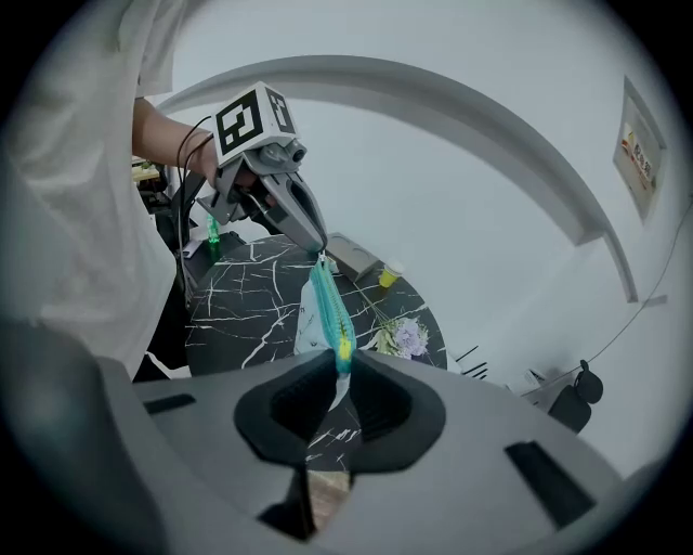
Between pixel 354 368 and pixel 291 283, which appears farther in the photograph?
pixel 291 283

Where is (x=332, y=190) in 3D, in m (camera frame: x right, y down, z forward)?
(-0.068, -0.400, 0.741)

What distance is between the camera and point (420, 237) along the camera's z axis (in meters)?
0.683

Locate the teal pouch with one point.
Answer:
(328, 314)

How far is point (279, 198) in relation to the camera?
0.153 m

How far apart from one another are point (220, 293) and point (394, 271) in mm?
556

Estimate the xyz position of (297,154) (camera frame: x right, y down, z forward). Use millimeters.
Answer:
(-61, -144, 169)

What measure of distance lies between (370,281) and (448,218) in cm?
42.3

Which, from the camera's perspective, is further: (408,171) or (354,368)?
(408,171)

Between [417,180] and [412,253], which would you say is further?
[412,253]

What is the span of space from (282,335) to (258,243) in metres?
0.387

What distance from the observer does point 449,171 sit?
20.51 inches

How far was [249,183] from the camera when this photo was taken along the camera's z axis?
0.503 ft

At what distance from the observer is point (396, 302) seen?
23.47 inches

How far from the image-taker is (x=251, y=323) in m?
0.341

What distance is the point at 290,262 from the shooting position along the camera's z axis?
554 mm

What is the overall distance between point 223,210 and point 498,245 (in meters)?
0.897

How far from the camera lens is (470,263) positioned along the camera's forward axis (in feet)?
2.089
